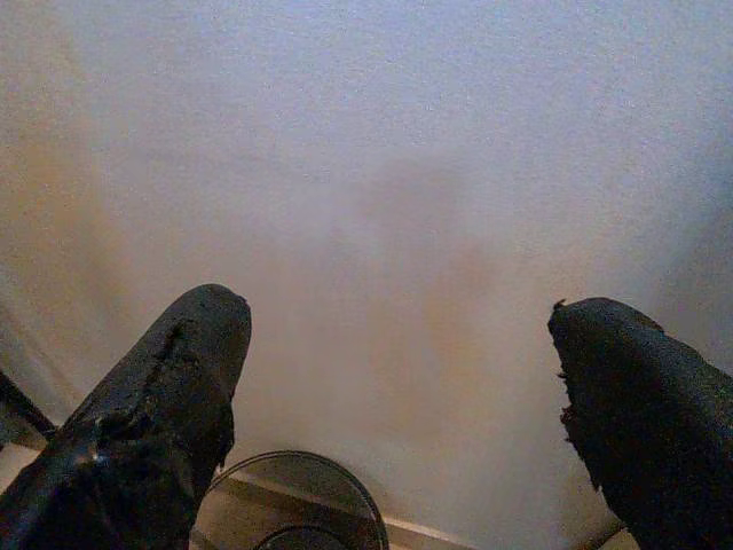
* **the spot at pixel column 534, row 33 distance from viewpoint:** 0.211 m.
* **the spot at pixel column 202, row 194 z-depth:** 0.326 m.
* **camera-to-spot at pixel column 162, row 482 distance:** 0.064 m.
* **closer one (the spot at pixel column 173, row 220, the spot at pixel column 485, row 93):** The spot at pixel column 485, row 93.
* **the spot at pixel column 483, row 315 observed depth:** 0.335 m.
